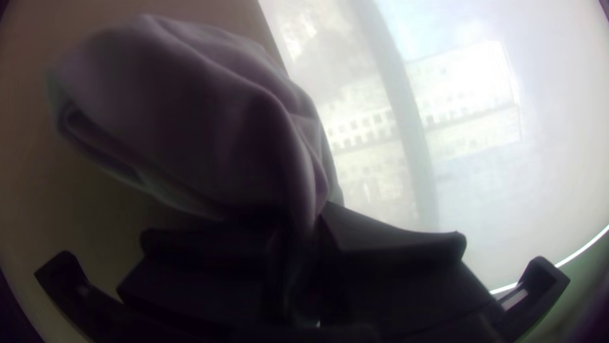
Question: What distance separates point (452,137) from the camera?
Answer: 16.2 inches

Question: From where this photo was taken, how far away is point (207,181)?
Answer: 3.0 inches

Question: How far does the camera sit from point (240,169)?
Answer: 3.1 inches

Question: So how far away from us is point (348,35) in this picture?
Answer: 17.5 inches

